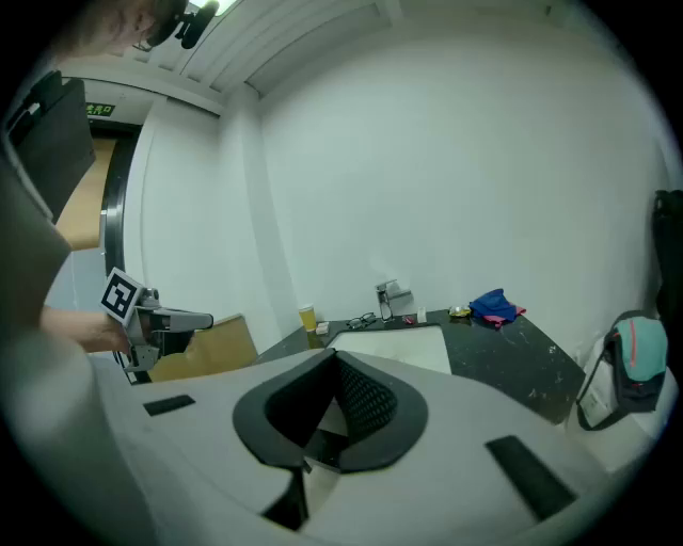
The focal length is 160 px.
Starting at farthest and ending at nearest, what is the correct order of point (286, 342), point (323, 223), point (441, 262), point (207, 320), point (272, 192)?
point (272, 192) → point (323, 223) → point (286, 342) → point (441, 262) → point (207, 320)

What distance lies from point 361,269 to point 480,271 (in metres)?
0.545

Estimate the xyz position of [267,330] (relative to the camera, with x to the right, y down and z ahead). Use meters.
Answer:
(-0.399, 0.356, 0.859)

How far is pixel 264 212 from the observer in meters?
0.879

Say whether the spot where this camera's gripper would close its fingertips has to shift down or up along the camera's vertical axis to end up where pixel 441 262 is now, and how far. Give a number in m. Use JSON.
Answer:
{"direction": "up", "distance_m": 0.079}

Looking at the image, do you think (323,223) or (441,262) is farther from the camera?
(323,223)

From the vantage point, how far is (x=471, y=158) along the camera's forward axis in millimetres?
498

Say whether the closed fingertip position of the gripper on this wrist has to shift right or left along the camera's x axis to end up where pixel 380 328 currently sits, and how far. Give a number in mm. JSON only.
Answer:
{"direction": "right", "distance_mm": 196}

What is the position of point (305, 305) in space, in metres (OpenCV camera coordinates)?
(-0.168, 0.202, 0.864)

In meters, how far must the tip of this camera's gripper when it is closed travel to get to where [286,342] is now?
0.722

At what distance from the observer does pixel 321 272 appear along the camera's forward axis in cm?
88.2

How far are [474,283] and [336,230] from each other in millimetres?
690

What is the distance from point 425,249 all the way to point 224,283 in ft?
3.793

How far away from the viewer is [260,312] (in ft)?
2.816

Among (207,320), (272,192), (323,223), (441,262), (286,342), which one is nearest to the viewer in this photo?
(207,320)

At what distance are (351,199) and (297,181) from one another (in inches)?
14.59

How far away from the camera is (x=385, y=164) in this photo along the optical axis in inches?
26.13

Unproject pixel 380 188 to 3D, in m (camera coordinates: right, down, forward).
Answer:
(0.206, -0.377, 0.692)

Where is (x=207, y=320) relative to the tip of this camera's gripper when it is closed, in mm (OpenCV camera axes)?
(-216, 37, 122)

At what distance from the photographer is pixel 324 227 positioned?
836 millimetres

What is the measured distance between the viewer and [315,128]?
2.523 feet

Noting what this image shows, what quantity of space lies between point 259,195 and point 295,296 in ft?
2.155

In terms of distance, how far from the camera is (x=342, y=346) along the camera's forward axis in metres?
0.617

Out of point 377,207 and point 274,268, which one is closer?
point 377,207

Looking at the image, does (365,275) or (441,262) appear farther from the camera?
(365,275)

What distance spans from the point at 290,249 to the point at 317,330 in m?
0.502

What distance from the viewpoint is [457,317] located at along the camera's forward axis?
52.5 centimetres
